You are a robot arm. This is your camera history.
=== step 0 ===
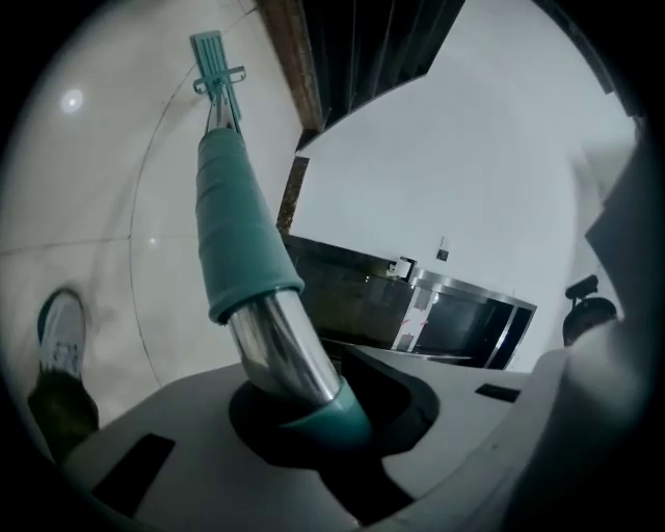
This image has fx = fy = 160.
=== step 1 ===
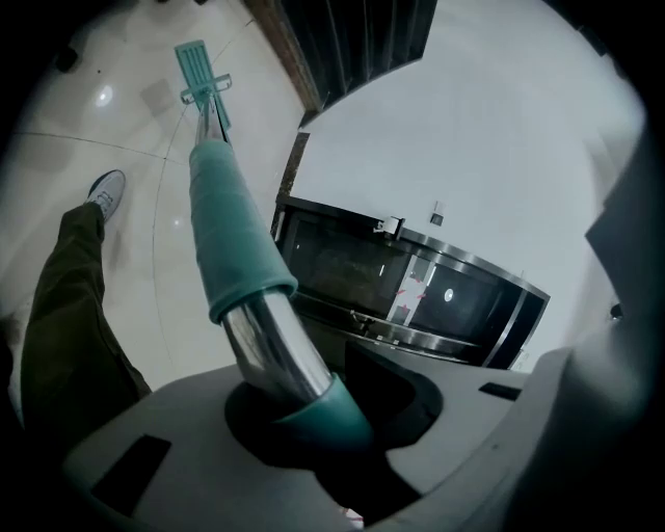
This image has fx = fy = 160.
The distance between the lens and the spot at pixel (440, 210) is 841 mm.
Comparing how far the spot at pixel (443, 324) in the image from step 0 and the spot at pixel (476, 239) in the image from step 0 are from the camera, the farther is the spot at pixel (443, 324) in the image from step 0.
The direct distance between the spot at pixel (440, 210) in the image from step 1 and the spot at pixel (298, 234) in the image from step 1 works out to 928 mm.
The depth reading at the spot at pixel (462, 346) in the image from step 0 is 938 mm.
